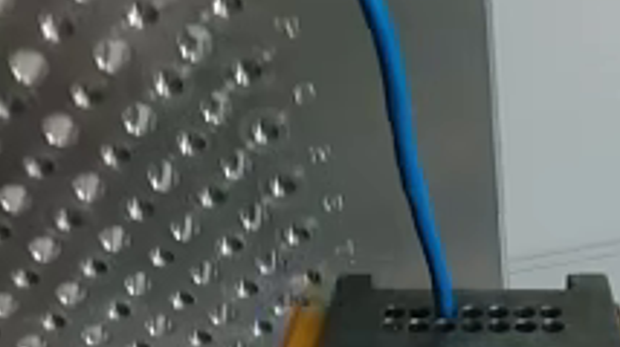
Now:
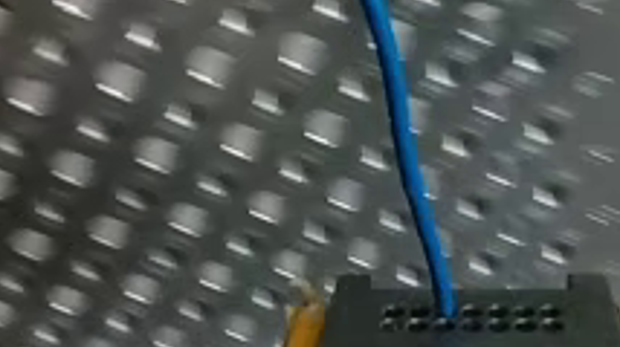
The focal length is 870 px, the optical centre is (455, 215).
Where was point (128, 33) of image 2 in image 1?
out of view
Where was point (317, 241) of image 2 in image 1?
[73, 234]
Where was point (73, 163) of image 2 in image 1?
out of view
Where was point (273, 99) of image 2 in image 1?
[7, 109]
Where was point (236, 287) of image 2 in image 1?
[3, 277]
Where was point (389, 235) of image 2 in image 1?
[141, 227]
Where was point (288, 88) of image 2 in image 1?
[19, 99]
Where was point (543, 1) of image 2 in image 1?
[243, 23]
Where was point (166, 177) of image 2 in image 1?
out of view
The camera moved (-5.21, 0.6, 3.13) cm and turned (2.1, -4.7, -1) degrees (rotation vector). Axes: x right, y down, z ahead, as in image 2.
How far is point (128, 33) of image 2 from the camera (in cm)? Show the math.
In image 1: out of view, so can't triangulate
Depth by eye ≈ 18.4 cm
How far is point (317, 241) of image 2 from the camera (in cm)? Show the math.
In image 1: (73, 234)
Lens distortion: small
With the camera's turn undone = (73, 234) rotated by (-2.1, 4.7, 1) degrees = (154, 259)
Parallax in x = 154 - 317 = -163 px
Pixels from centre = 154 - 455 = -301 px
Depth = (focal length × move right - pixels from centre × move ahead) / parallax = (870 × (-5.21) - (-301) × 3.13) / (-163) = (-4532.7 - (-942.13)) / (-163) = -3590.57 / (-163) = 22.0 cm
